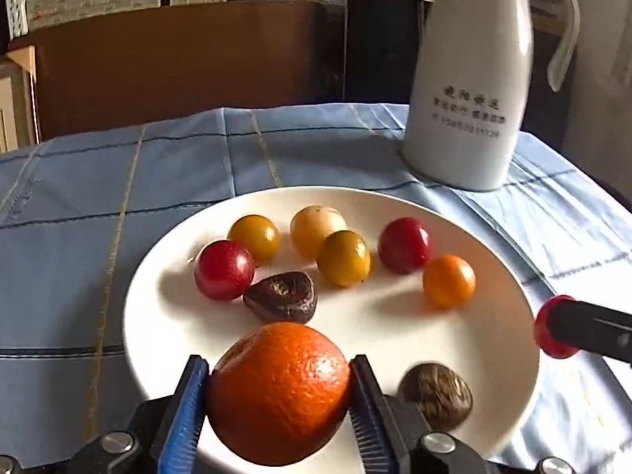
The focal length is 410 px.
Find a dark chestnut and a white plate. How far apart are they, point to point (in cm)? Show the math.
Dark chestnut: pixel (281, 298), depth ≈ 24.5 cm
White plate: pixel (487, 321), depth ≈ 24.7 cm
Gap across the image ≈ 14.1 cm
Depth gap = 24.7 - 24.5 = 0.2 cm
Straight-line distance = √(gap across the image² + depth gap²) = √(14.1² + 0.2²) = 14.1 cm
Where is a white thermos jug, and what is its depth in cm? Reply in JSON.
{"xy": [474, 64], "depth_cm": 34.5}
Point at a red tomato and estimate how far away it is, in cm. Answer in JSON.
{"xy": [554, 335], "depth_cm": 14.0}
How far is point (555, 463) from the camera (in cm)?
6.3
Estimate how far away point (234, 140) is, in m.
0.494
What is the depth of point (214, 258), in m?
0.250
